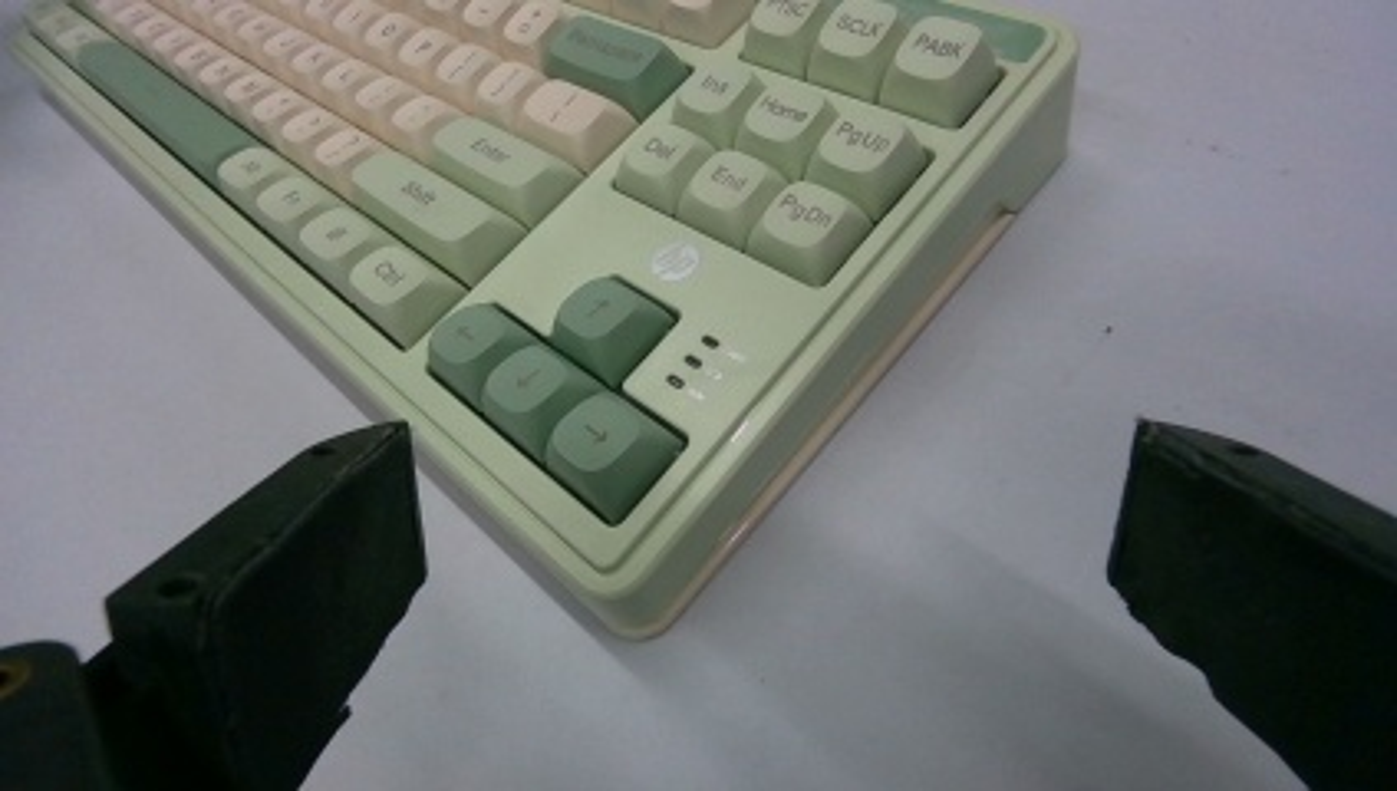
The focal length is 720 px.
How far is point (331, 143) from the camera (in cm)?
18.3
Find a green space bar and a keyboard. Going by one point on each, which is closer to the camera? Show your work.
Green space bar: at (182, 123), depth ≈ 20.9 cm
Keyboard: at (614, 219), depth ≈ 15.3 cm
Compare the depths: 15.3 < 20.9
Closer to the camera: keyboard
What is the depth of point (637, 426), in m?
0.120
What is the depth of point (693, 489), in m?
0.120
